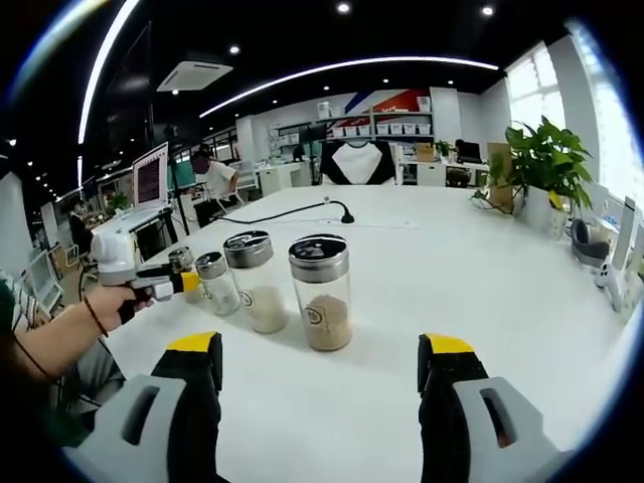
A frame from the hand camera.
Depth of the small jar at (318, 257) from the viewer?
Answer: 17 cm
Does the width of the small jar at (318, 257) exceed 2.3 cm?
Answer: yes
